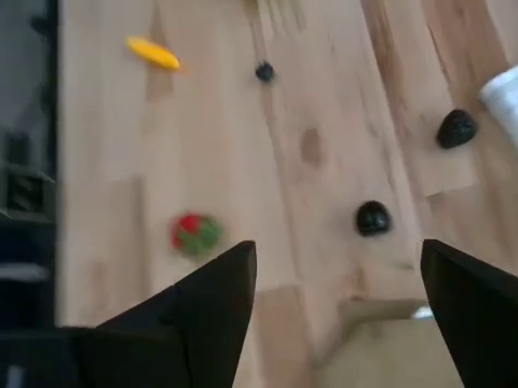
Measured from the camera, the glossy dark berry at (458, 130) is 22.8 cm away.
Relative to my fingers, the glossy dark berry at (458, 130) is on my right.
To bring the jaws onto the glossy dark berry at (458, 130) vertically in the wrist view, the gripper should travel 1.4 cm up.
